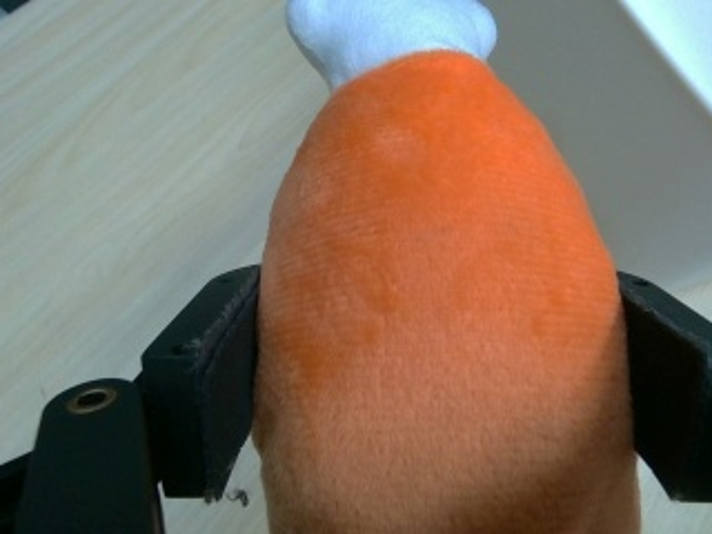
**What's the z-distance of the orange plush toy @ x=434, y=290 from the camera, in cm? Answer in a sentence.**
The orange plush toy @ x=434, y=290 appears at a camera distance of 6.8 centimetres.

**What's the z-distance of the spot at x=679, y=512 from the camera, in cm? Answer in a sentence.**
The spot at x=679, y=512 appears at a camera distance of 22.5 centimetres.

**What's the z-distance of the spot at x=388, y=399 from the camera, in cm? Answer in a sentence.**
The spot at x=388, y=399 appears at a camera distance of 6.5 centimetres.

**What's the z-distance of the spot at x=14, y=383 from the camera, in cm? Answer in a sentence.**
The spot at x=14, y=383 appears at a camera distance of 24.1 centimetres.

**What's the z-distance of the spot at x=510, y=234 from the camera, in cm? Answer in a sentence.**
The spot at x=510, y=234 appears at a camera distance of 7.1 centimetres.

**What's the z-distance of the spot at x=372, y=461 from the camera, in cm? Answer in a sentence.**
The spot at x=372, y=461 appears at a camera distance of 6.4 centimetres.

